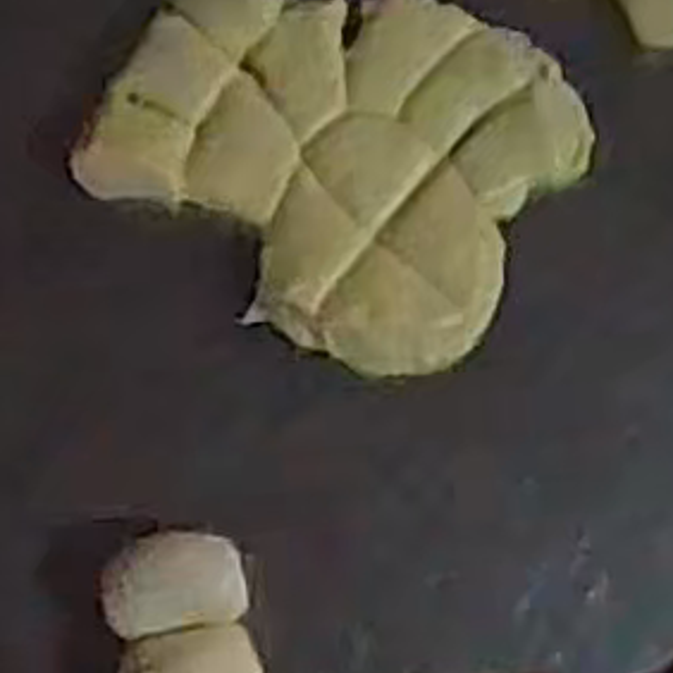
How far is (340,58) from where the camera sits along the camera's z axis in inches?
21.82

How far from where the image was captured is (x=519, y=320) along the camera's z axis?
1.802 ft

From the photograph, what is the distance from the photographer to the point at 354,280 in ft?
1.750

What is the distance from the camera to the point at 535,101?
556 mm

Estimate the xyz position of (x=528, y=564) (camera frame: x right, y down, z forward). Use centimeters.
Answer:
(6.2, 7.3, 53.4)

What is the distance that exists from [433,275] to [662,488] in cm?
10.3

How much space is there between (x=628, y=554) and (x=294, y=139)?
0.577 feet

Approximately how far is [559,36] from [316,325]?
137mm

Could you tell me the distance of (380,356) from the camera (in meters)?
0.531

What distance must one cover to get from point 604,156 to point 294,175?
0.362 feet

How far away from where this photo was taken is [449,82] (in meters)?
0.553

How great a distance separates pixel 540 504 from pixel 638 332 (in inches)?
2.66

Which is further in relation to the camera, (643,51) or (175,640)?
(643,51)

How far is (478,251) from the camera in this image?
544 millimetres

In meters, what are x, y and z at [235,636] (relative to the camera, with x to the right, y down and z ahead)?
(-0.031, 0.092, 0.513)

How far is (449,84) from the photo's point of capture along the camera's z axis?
552 mm

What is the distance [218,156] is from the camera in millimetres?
545

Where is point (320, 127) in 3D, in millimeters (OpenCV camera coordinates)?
(-5, -71, 547)

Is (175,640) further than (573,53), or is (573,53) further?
(573,53)

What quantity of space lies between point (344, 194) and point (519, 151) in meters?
0.063
